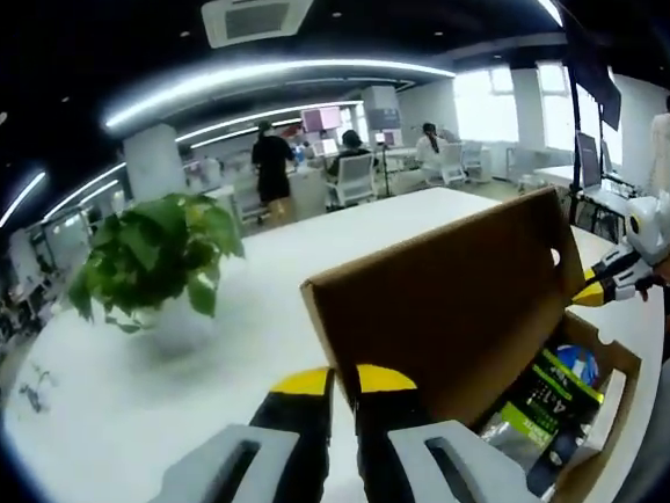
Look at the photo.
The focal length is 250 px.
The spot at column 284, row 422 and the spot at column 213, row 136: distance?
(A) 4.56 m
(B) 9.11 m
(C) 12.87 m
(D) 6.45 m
D
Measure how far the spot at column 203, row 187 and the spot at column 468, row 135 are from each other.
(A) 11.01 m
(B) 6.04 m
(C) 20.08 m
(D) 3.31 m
B
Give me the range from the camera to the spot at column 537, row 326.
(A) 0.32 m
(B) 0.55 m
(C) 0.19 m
C
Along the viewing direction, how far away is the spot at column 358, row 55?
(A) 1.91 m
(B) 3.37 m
B
